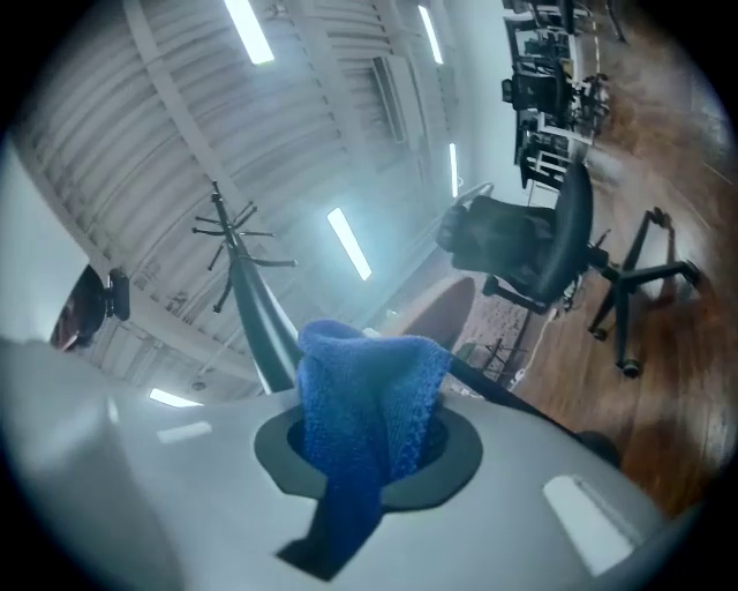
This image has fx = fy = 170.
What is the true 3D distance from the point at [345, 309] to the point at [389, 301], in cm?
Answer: 89.4cm
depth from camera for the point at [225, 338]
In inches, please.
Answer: Close to 81.0in.
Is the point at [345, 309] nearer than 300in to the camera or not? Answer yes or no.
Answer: Yes
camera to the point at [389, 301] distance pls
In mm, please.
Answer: About 3386mm.
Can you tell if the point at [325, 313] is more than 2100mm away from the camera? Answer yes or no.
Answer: Yes
